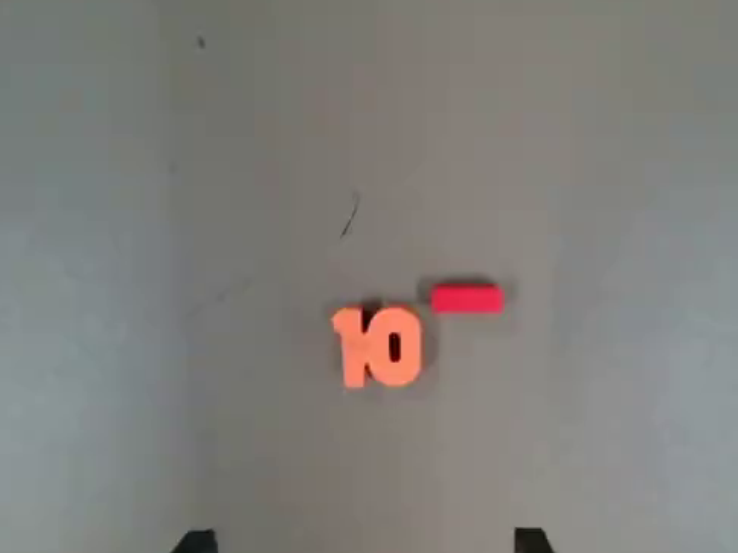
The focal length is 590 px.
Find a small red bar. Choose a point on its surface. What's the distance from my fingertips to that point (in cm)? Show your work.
Where the fingertips would meet: at (370, 541), depth ≈ 15.6 cm
Small red bar: at (467, 299), depth ≈ 26.3 cm
Ahead = object depth - fingertip depth = 26.3 - 15.6 = 10.7 cm
Right of the fingertips ≈ 3.7 cm
Down from the fingertips ≈ -7.0 cm
Distance = sqrt(ahead^2 + right^2 + down^2) = sqrt(10.7^2 + 3.7^2 + (-7.0)^2) = 13.3 cm
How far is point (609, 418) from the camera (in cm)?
28.2
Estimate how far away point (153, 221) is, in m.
0.273
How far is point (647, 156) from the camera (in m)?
0.257
